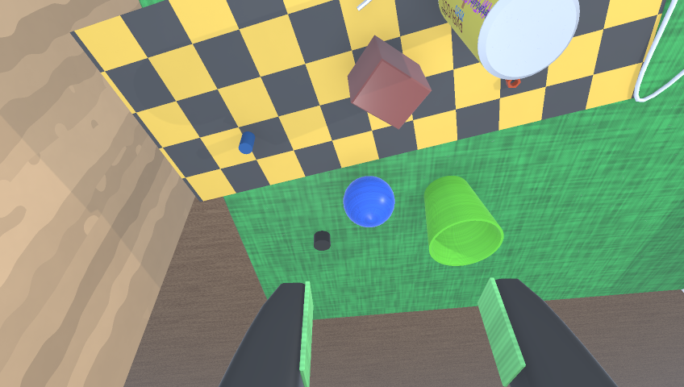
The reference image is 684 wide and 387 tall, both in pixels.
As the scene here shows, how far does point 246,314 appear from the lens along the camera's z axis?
2.265 m

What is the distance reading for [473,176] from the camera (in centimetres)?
48.5

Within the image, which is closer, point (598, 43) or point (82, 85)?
point (598, 43)

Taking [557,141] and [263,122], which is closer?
[263,122]

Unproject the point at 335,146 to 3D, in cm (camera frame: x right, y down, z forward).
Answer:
(-0.7, -5.8, 44.1)

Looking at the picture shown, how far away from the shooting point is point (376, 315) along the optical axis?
7.717ft

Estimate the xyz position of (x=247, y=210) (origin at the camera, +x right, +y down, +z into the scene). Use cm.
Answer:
(-13.6, 2.5, 51.1)

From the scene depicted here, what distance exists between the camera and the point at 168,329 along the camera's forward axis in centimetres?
235.5

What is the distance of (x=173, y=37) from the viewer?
13.61 inches

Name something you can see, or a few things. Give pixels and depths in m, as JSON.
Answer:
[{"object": "cup", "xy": [462, 238], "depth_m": 0.486}, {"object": "cap", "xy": [247, 143], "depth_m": 0.404}, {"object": "block", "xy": [387, 83], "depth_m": 0.323}, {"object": "can", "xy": [513, 32], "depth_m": 0.237}, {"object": "nut", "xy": [513, 84], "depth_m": 0.391}, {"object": "ball", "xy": [369, 201], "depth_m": 0.429}]

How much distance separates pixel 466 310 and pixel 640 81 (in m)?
2.210

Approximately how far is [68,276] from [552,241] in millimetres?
791

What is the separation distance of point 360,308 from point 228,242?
1.231 meters

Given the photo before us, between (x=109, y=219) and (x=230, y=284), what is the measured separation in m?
1.443

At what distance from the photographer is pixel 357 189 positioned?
1.434 feet

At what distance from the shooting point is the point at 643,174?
0.497 m

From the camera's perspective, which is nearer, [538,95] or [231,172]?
[538,95]

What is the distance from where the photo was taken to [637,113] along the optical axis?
16.86 inches
